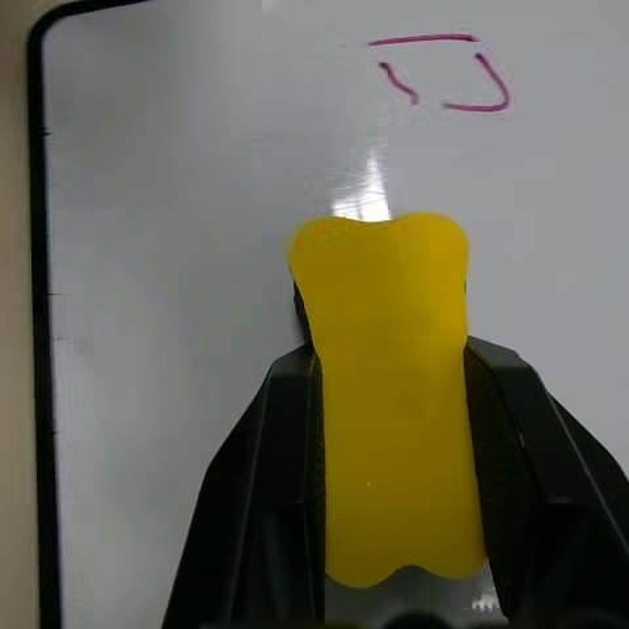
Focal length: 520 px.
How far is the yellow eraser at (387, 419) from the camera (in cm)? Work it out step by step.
True span ≈ 6.2 cm
Endpoints: (377, 222), (396, 570)
Span in the image = √((396 - 377)² + (570 - 222)²) = 349 px
Distance = focal length × true span / span in the image = 520 × 6.2 / 349 = 9.2 cm
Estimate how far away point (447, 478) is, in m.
0.084
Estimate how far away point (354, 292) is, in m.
0.097
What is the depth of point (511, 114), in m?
0.146
